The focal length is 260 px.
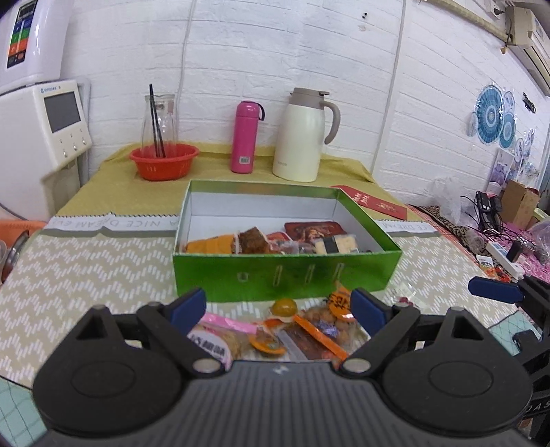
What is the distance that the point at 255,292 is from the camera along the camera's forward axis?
11.16 inches

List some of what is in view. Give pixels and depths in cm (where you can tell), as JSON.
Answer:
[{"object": "cream jug", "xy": [303, 138], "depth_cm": 64.9}, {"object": "pink bottle", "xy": [245, 138], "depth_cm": 64.9}, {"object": "green box", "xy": [285, 272], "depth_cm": 27.6}, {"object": "red envelope", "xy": [375, 203], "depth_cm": 64.8}, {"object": "glass carafe", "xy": [166, 127]}]

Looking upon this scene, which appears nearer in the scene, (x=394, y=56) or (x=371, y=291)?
(x=371, y=291)

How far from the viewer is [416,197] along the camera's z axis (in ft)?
3.276

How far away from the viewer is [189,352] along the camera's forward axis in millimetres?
63

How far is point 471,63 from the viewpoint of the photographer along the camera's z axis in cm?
71.6

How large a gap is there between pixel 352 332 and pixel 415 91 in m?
0.896

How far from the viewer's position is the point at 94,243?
31.6cm

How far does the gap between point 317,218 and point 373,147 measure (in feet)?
1.651

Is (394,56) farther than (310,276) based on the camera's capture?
Yes

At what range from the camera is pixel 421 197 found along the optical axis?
3.317 feet

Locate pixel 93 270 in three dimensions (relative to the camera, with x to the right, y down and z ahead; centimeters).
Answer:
(-25.5, 5.6, 27.2)

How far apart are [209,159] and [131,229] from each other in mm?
399

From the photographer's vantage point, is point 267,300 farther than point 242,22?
No

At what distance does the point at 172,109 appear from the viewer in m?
0.526

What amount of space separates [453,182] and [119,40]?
1.379 m

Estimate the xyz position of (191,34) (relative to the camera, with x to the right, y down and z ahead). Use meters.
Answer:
(-0.253, -0.535, 0.520)

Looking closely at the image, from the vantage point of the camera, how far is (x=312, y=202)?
479mm
